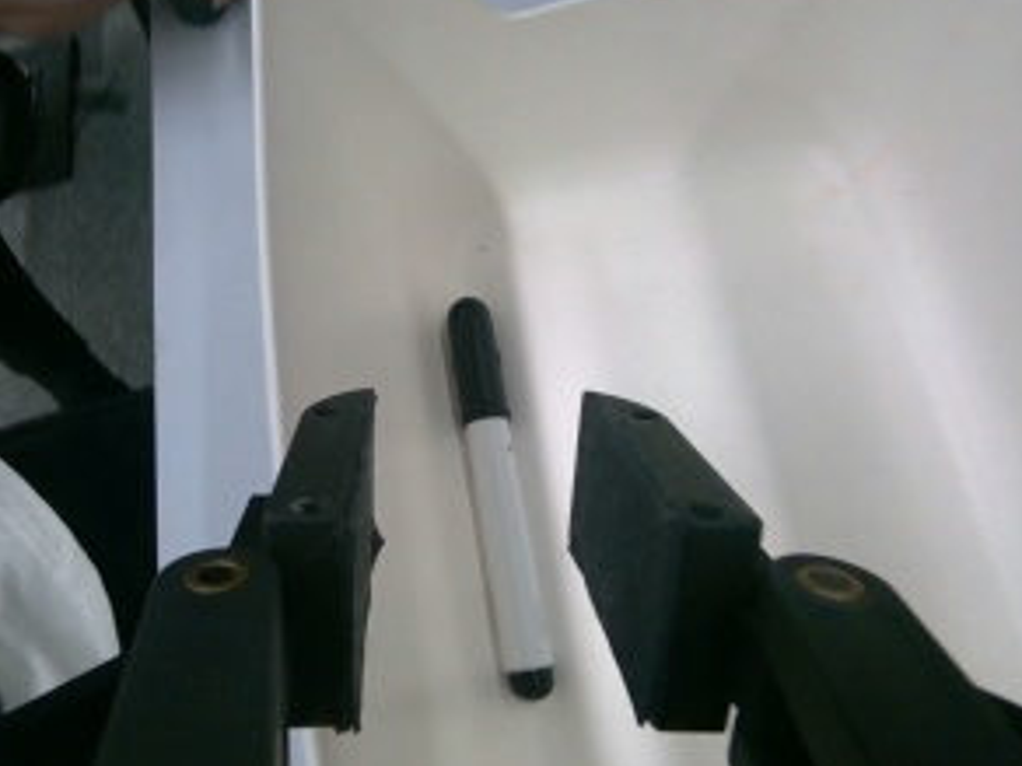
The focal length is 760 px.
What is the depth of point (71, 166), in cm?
124.7
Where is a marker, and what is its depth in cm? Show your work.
Location: (512, 589)
Edge pixels: (462, 299), (532, 698)
Apparent span = sqrt((532 - 462)^2 + (698 - 299)^2) = 405 px
Real span ≈ 13.2 cm
Depth = focal length * real span / apparent span = 760 * 13.2 / 405 = 24.8 cm
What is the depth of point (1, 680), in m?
0.363
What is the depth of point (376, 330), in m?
0.217
